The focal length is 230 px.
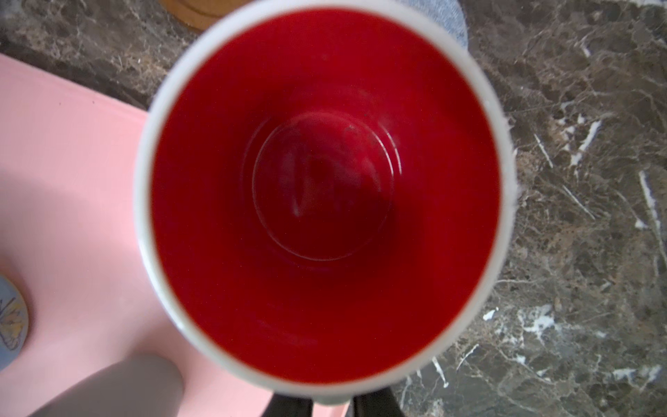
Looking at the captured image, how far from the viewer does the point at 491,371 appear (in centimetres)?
20.1

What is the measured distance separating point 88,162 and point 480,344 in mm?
337

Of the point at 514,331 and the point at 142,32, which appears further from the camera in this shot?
the point at 514,331

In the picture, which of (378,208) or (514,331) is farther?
(514,331)

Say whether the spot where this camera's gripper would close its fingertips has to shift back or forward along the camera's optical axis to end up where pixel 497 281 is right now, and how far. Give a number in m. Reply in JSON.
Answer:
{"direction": "forward", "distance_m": 0.101}

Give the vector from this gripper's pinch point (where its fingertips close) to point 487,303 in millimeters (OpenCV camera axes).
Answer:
(130, 25, 102)

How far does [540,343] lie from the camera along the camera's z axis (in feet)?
0.66

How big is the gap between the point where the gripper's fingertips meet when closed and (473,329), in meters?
0.16

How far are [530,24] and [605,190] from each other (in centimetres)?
14.1

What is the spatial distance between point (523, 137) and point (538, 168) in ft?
0.09

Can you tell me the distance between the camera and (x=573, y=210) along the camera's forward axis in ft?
0.63

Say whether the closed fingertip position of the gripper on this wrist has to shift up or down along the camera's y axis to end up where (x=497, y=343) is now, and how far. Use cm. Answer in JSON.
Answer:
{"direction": "down", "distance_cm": 5.9}

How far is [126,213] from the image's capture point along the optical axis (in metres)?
0.18

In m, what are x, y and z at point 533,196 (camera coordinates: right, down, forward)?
(0.164, -0.008, 0.191)

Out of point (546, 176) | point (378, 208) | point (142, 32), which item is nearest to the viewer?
point (378, 208)

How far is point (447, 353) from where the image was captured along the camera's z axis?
198 millimetres

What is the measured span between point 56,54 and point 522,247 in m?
0.38

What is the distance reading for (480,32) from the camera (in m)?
0.18

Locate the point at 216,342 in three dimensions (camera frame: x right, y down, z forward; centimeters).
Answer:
(-2.7, 3.0, 5.4)

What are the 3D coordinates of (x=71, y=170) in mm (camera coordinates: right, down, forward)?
(-193, -26, 171)

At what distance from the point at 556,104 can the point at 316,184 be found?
20.7cm

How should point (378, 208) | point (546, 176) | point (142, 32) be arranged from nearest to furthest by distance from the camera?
point (378, 208) → point (142, 32) → point (546, 176)

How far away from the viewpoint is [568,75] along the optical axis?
0.18 meters

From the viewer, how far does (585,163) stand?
191mm

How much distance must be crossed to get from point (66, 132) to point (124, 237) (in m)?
0.08

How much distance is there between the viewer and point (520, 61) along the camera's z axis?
182 mm
